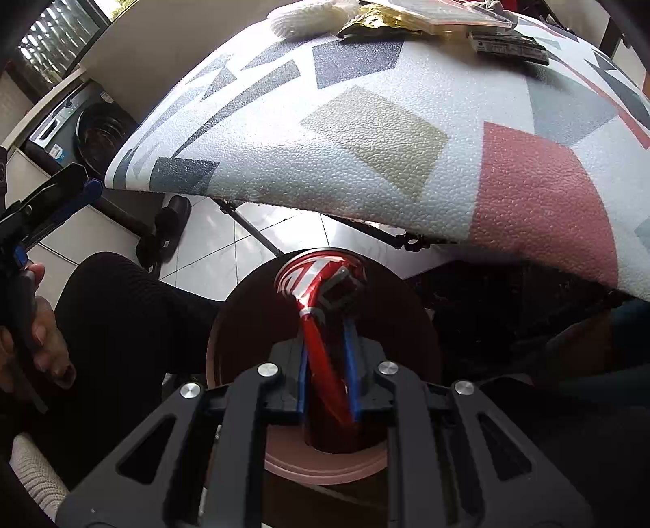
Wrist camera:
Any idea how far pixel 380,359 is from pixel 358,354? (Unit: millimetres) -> 8 millimetres
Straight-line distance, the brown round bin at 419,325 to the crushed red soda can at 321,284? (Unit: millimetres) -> 165 millimetres
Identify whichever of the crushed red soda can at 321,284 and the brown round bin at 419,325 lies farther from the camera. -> the brown round bin
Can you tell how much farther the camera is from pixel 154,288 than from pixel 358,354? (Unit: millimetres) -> 197 millimetres
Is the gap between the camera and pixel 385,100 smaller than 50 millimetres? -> nope
